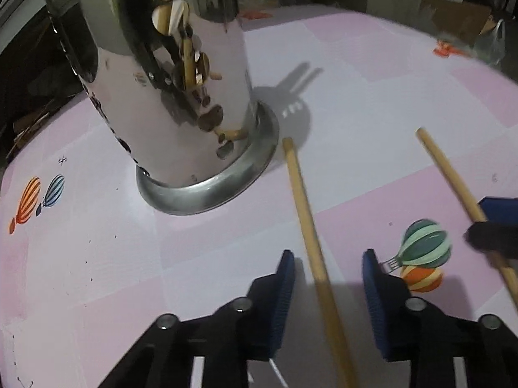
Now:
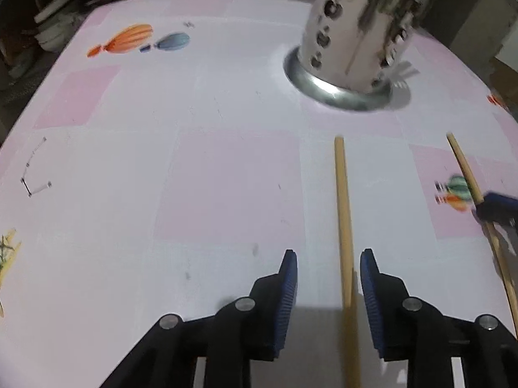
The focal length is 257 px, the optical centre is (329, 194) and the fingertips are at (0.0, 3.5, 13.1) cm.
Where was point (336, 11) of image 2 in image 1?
[99, 106]
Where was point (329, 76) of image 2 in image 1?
[164, 179]
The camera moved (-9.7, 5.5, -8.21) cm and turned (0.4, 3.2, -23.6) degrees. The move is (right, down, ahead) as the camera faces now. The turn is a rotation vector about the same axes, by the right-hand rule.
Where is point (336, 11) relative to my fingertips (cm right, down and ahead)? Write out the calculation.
Match in image 1: (99, 106)
Lens distortion: too large to triangulate
Depth: about 16.0 cm
Right of the camera: about 0.5 cm
Down from the camera: about -14.1 cm
Offset = (right, down, depth) - fingertips = (0.5, -14.1, 16.0) - (0.0, 3.5, 13.1) = (0.5, -17.6, 2.9) cm
Would closing now pinch that exact spot? no
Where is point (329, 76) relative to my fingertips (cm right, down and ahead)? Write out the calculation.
Match in image 1: (164, 179)
Lens distortion: too large to triangulate
Depth: about 21.1 cm
Right of the camera: about 0.0 cm
Down from the camera: about -10.5 cm
Offset = (right, down, depth) - fingertips = (0.0, -10.5, 21.1) - (0.0, 3.5, 13.1) = (0.0, -14.0, 8.0) cm
Would closing now pinch that exact spot? no
